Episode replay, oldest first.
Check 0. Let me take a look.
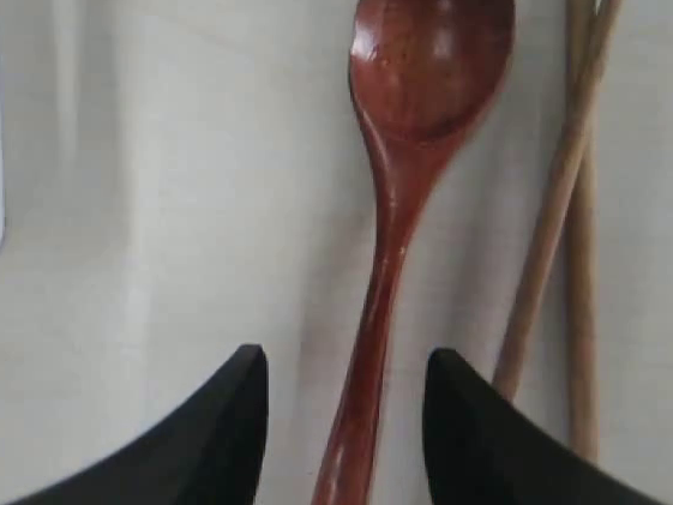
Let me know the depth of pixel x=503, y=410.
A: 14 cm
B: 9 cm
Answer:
B: 9 cm
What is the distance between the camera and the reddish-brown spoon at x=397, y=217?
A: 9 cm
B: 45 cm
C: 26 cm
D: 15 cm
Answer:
D: 15 cm
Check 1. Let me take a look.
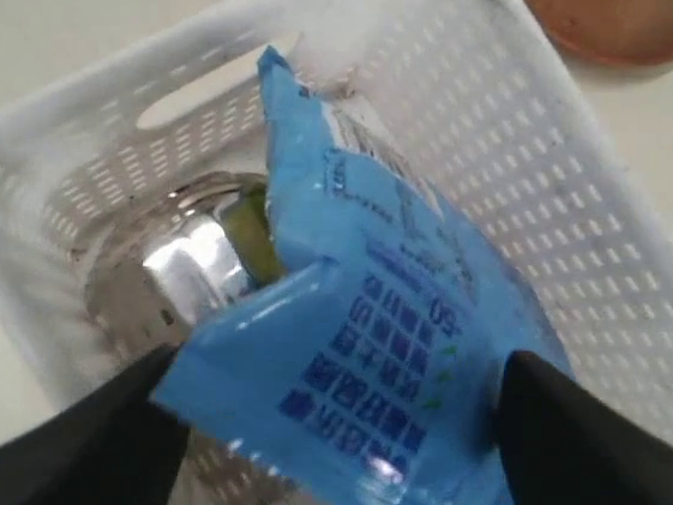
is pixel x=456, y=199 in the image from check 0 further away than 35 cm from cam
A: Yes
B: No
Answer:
B: No
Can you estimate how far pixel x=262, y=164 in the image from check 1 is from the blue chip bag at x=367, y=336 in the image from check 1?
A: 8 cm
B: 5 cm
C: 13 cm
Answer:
C: 13 cm
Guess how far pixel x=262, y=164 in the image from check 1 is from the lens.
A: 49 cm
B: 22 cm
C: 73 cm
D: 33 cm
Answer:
B: 22 cm
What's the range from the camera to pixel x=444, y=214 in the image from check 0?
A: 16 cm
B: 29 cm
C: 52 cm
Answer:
A: 16 cm
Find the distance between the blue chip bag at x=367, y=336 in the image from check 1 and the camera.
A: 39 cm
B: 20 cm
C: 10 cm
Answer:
C: 10 cm
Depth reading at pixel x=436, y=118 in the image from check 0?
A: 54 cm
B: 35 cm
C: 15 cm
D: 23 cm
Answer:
C: 15 cm
